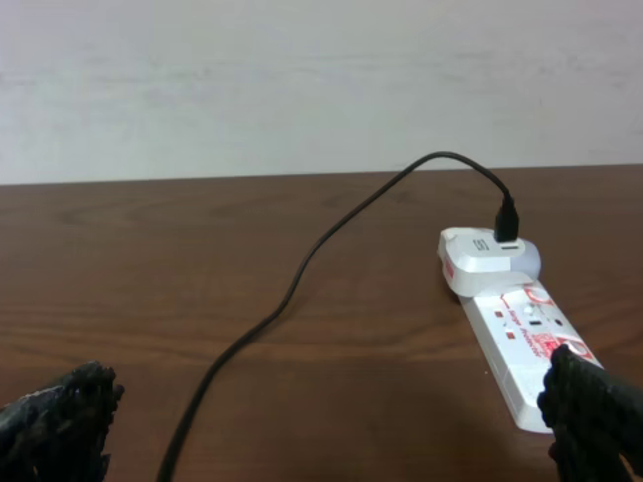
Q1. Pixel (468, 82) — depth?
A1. 56 cm or so.

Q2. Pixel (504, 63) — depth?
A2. 55 cm or so.

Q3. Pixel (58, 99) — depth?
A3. 56 cm or so.

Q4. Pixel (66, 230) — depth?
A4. 51 cm or so.

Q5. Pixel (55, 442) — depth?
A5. 8 cm or so.

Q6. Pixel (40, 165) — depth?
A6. 61 cm or so.

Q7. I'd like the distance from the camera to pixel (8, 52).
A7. Looks like 53 cm.

